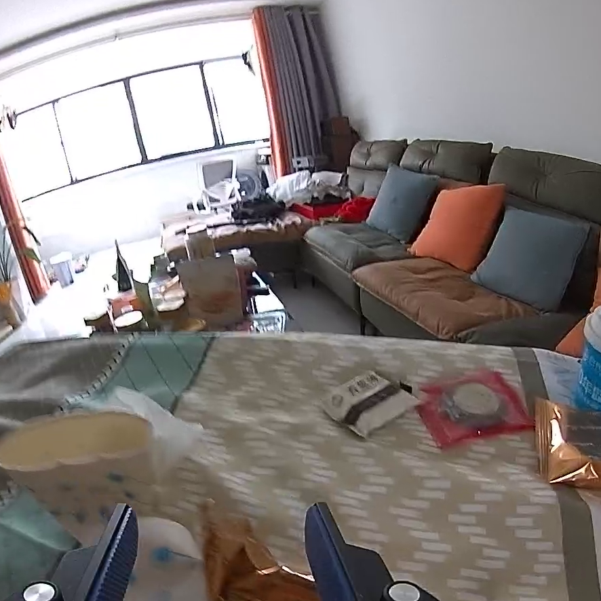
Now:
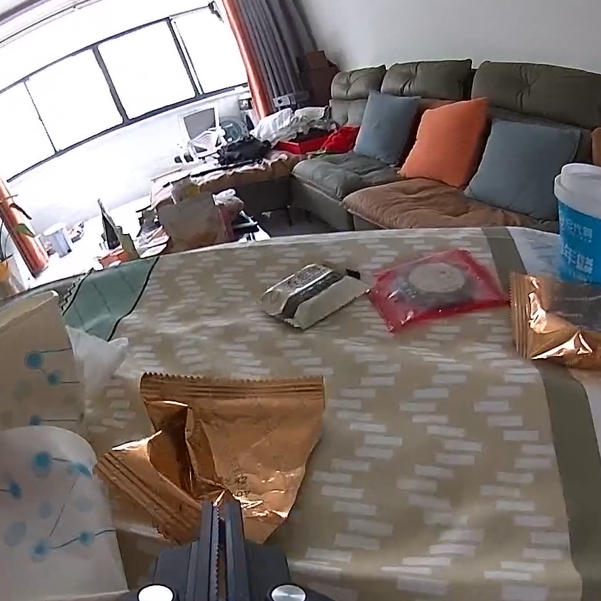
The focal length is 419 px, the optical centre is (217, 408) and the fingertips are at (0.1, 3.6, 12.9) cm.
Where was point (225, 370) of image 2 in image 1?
[297, 469]
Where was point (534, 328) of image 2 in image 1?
[554, 454]
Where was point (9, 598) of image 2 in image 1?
out of view
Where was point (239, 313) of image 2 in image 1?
[302, 411]
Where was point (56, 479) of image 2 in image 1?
[177, 571]
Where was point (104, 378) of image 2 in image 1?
[178, 460]
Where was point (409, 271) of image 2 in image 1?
[453, 390]
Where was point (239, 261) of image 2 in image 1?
[296, 355]
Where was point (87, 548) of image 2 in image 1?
out of view
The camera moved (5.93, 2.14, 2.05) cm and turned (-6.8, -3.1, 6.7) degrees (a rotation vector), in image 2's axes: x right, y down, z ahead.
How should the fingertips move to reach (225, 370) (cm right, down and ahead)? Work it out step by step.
Same point in image 1: (297, 469)
Lens distortion: small
Without the rotation = (297, 469) rotated by (6.8, 3.1, -6.7) degrees = (324, 408)
Shift in x = 324 - 225 = 99 px
Pixels from centre = 324 - 217 = 107 px
Depth = (focal length * move right - pixels from centre * move ahead) / shift = (419 * 5.93 - 107 * 2.05) / 99 = (2484.67 - 219.35) / 99 = 2265.32 / 99 = 22.9 cm
Right of the camera = (x - centre x) * depth / focal length = (225 - 217) * 22.9 / 419 = 0.4 cm
Down from the camera = (y - centre y) * depth / focal length = (370 - 408) * 22.9 / 419 = -2.1 cm
From the fingertips = (right, down, depth) - fingertips = (0.4, -2.1, 22.9) - (0.1, 3.6, 12.9) = (0.3, -5.7, 10.0) cm
Would closing now pinch that exact spot? no
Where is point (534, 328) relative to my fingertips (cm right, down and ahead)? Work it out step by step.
Same point in image 1: (554, 454)
Lens distortion: too large to triangulate
Estimated depth ≈ 16.3 cm
Right of the camera ≈ 16.0 cm
Down from the camera ≈ -4.0 cm
From the fingertips = (right, down, depth) - fingertips = (16.0, -4.0, 16.3) - (0.1, 3.6, 12.9) = (15.9, -7.6, 3.4) cm
Would closing now pinch that exact spot? no
